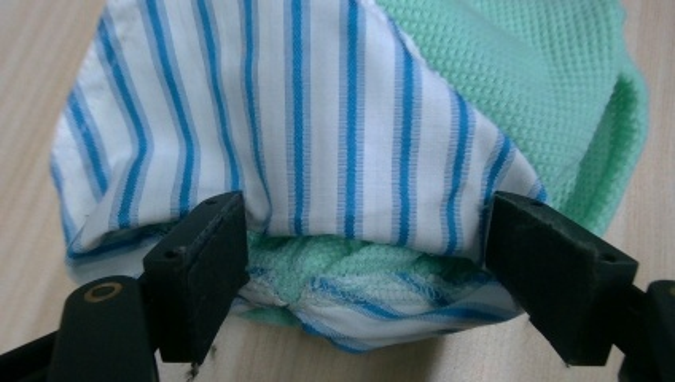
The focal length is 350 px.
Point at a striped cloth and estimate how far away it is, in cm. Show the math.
Pixel: (273, 99)
Endpoints: (69, 101), (482, 206)
Apparent size = √((482 - 69)² + (206 - 101)²) = 426 px
Actual size ≈ 11.2 cm
Depth = focal length × actual size / apparent size = 350 × 11.2 / 426 = 9.2 cm
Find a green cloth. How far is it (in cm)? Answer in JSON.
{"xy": [580, 109], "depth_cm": 10.4}
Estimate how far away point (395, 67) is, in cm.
8.3
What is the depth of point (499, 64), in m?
0.100
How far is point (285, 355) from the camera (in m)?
0.111
